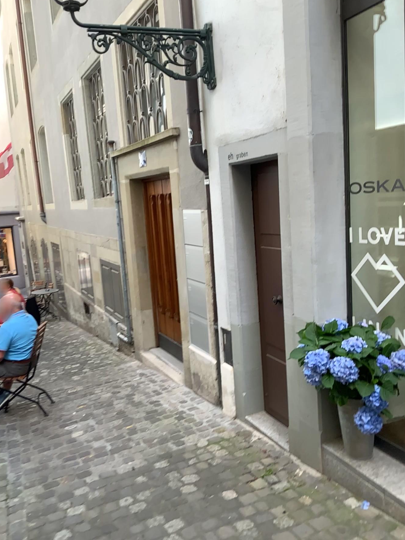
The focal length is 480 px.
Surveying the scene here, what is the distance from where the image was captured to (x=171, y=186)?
15.2 feet

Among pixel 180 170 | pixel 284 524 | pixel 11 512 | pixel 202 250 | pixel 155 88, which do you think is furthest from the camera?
pixel 155 88

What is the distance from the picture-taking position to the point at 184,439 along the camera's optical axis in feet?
11.9

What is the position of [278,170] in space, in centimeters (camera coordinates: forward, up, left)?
(291, 60, -46)

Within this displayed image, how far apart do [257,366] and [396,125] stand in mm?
1940

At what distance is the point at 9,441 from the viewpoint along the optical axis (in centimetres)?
405

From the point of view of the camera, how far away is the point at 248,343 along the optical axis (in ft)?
12.0

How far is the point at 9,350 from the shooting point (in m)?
4.55

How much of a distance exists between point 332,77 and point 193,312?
7.87 ft

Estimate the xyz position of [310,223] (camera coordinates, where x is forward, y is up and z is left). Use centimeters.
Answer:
(266, 26, -59)

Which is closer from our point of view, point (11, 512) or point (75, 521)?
point (75, 521)

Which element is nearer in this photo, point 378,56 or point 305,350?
point 305,350

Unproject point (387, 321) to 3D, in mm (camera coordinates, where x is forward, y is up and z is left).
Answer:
(2543, -270, -974)

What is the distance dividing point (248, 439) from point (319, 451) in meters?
0.75

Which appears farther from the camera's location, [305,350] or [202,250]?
[202,250]

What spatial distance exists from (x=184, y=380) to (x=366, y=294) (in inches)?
93.8

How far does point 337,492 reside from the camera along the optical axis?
2628 millimetres

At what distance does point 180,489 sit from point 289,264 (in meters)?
1.51

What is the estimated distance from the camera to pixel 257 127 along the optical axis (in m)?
3.04

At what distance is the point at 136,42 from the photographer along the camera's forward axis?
3.33 m

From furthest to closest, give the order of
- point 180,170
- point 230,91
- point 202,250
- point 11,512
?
point 180,170 → point 202,250 → point 230,91 → point 11,512

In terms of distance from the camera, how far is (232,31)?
3.17m

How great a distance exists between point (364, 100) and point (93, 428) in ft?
10.6
